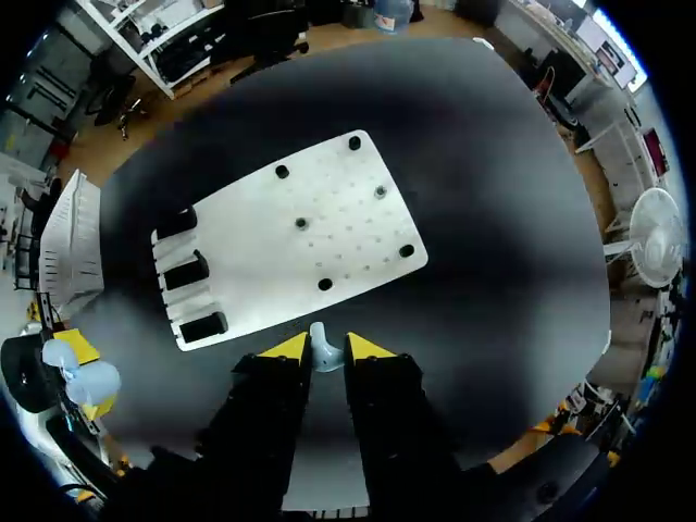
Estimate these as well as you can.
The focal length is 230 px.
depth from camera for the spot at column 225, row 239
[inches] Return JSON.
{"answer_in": 8.8}

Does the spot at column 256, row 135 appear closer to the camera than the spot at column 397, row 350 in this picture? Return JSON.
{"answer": false}

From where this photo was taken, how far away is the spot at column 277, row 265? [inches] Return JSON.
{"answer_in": 8.5}

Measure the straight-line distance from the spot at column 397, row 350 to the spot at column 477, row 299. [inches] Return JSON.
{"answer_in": 3.9}

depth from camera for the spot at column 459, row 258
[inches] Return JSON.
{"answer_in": 8.3}

